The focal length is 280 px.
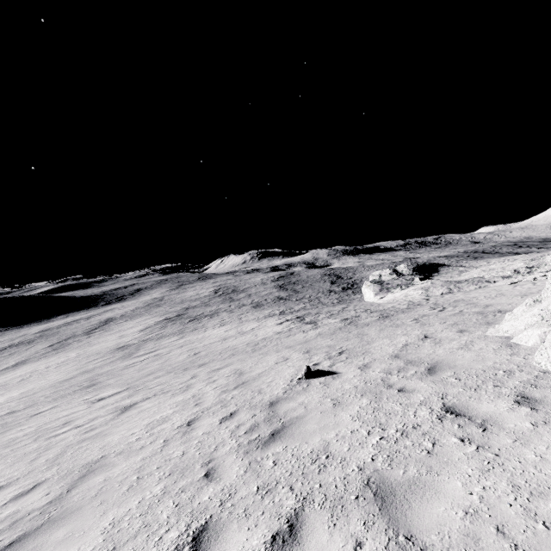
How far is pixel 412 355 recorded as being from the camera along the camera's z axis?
8.16m

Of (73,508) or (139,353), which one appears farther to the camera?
(139,353)

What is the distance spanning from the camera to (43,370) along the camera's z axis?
33875 mm

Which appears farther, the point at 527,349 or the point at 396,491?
the point at 527,349

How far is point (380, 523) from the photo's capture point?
2.82 m

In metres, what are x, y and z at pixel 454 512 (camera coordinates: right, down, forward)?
(1.76, 2.34, 2.72)

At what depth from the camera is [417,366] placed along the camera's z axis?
283 inches

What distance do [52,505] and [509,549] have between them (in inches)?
258

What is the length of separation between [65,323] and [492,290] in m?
90.6

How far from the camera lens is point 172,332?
39938 millimetres

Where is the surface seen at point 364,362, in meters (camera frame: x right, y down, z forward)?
(2.79, 2.74, 8.62)

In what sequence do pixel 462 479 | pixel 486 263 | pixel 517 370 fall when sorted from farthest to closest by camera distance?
pixel 486 263
pixel 517 370
pixel 462 479

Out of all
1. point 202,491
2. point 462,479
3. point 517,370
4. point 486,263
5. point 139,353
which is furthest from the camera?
point 486,263

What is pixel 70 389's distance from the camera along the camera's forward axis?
1619 cm

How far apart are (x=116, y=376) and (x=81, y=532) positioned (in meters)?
15.1

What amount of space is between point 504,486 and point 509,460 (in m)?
0.48

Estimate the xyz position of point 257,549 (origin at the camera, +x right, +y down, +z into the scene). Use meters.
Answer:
(-0.18, 2.86, 2.88)

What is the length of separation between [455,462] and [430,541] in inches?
47.4

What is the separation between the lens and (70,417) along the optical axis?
10234 millimetres

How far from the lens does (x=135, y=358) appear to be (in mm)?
24016

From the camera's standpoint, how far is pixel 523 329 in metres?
7.55

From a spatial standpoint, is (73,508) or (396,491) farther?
(73,508)

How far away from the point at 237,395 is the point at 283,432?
338 centimetres
